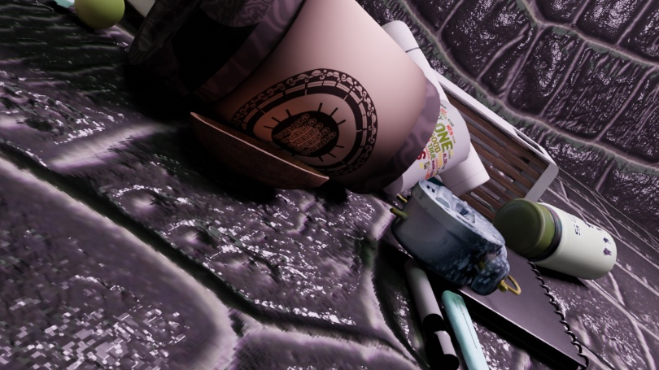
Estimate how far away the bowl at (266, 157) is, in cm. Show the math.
Edges: (190, 121), (325, 183)
True size parallel to the image plane ≈ 11.1 cm
Apparent size = √((325 - 190)² + (183 - 121)²) = 149 px
Focal length ≈ 750 px
Depth = focal length · true size / apparent size = 750 · 11.1 / 149 = 55.9 cm
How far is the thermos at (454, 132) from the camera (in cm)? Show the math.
Edges: (395, 20), (399, 195)
True size parallel to the image plane ≈ 21.3 cm
Apparent size = √((399 - 395)² + (195 - 20)²) = 175 px
Depth = focal length · true size / apparent size = 750 · 21.3 / 175 = 91.3 cm
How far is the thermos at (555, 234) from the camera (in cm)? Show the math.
Edges: (496, 212), (614, 266)
True size parallel to the image plane ≈ 16.5 cm
Apparent size = √((614 - 496)² + (266 - 212)²) = 130 px
Depth = focal length · true size / apparent size = 750 · 16.5 / 130 = 95.2 cm
